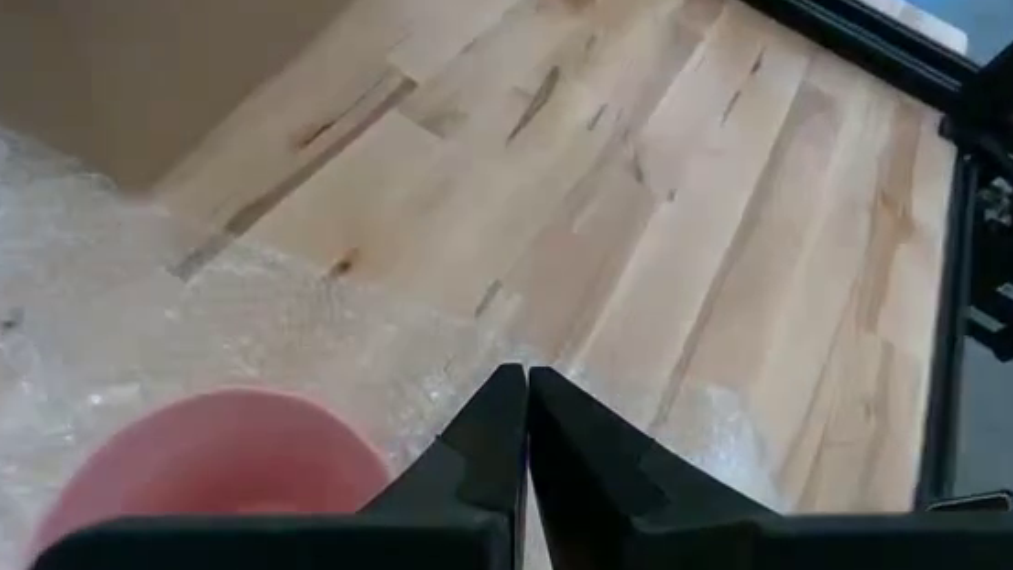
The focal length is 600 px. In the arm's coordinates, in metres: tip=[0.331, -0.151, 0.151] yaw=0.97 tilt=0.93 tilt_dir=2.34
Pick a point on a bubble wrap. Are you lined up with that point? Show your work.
Bubble wrap: pixel (55, 338)
Where the gripper would land if lowered vertically: (398, 542)
Offset right in the picture ≈ -0.157 m
Offset up in the picture ≈ 0.078 m
Picture right, in the arm's axes = (cos(yaw), sin(yaw)) = (cos(0.97), sin(0.97)) = (0.565, 0.825)
Picture up, in the arm's axes = (-sin(yaw), cos(yaw)) = (-0.825, 0.565)
Move = offset right * picture right + offset up * picture up = -0.157 * (0.565, 0.825) + 0.078 * (-0.825, 0.565) = (-0.153, -0.085) m
New position = tip + move = (0.331, -0.151) + (-0.153, -0.085) = (0.178, -0.236) m
Distance to move = sqrt((-0.153)^2 + (-0.085)^2) = 0.175 m
Lined up (within 0.02 m)? 0.175 >= 0.02, so no
